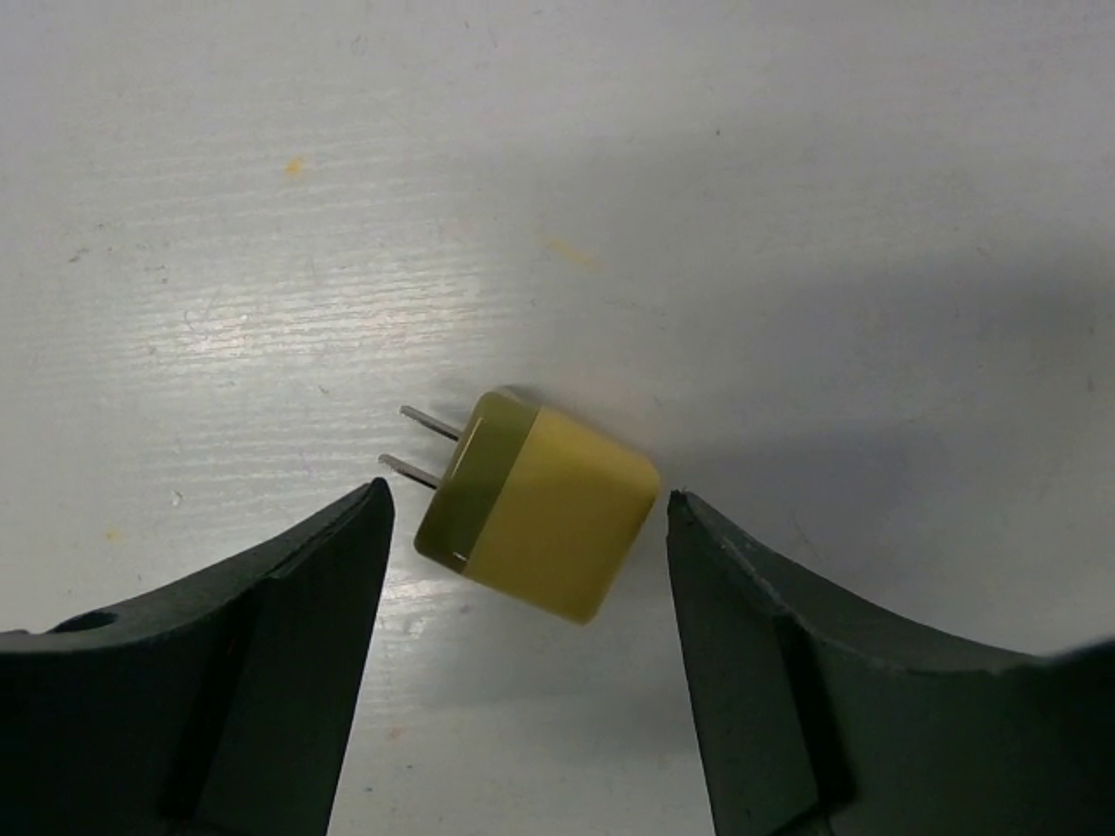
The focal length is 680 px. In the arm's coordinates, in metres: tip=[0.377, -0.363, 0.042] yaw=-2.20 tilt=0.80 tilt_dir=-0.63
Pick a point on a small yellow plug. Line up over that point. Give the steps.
Small yellow plug: pixel (540, 505)
Where the gripper would land: (528, 502)
Offset right in the image ≈ 0.003 m
Offset up in the image ≈ 0.000 m
Image right, in the arm's axes = (cos(yaw), sin(yaw)) = (cos(-2.20), sin(-2.20)) = (-0.589, -0.808)
Image up, in the arm's axes = (-sin(yaw), cos(yaw)) = (0.808, -0.589)
Move = offset right × image right + offset up × image up = 0.003 × (-0.589, -0.808) + 0.000 × (0.808, -0.589) = (-0.002, -0.002) m
Goal = tip + move = (0.377, -0.363) + (-0.002, -0.002) = (0.375, -0.365) m
Length of the move = √((-0.002)² + (-0.002)²) = 0.003 m
Lined up before moving (within 0.02 m)? 0.003 < 0.02, so yes
